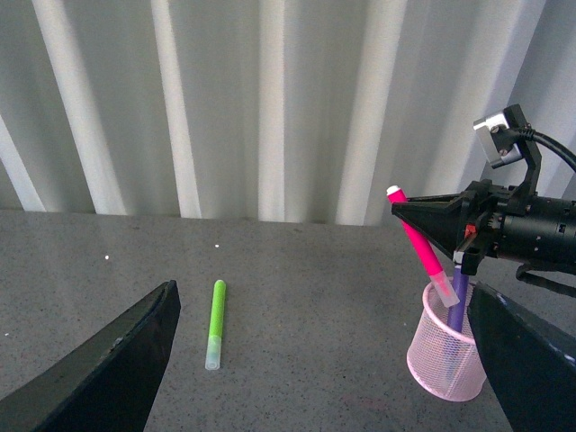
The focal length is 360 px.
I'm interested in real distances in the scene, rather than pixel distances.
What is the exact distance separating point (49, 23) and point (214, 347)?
1.580 ft

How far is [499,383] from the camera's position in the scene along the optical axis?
3.43 inches

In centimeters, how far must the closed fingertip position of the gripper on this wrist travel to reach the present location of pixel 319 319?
38.0

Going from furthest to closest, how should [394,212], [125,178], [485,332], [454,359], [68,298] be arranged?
[125,178] > [68,298] > [454,359] > [394,212] > [485,332]

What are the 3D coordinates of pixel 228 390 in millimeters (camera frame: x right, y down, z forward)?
(-62, 176, 373)

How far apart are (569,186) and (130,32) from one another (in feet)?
2.543

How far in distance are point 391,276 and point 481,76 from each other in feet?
1.065

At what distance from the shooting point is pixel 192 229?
0.633m

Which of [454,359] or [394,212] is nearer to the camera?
[394,212]

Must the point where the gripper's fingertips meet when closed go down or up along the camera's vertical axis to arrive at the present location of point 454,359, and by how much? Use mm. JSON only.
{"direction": "down", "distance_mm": 112}

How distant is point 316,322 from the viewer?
0.461 metres

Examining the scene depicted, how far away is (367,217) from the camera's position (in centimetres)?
66.2

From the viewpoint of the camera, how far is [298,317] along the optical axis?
0.467 metres

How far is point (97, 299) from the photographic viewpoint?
1.571 ft

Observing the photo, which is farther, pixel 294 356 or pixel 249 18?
pixel 249 18

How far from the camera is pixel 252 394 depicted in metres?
0.370

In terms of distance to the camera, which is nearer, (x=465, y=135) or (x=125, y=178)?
(x=465, y=135)

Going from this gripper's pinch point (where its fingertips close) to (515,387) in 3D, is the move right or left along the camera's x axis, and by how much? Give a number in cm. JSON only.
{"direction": "right", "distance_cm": 4.3}

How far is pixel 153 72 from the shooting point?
0.555 meters

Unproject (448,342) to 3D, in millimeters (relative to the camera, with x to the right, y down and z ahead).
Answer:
(152, 114, 337)

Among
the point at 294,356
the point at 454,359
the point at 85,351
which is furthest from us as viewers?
the point at 294,356

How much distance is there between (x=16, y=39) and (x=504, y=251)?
686mm

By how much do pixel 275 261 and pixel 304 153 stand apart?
0.609 feet

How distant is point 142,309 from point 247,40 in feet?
1.748

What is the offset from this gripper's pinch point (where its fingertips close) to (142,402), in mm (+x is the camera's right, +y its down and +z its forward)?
(-42, 20, -21)

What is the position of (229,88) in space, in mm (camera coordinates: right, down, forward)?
(-93, -212, 572)

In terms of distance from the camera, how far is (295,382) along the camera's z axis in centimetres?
38.4
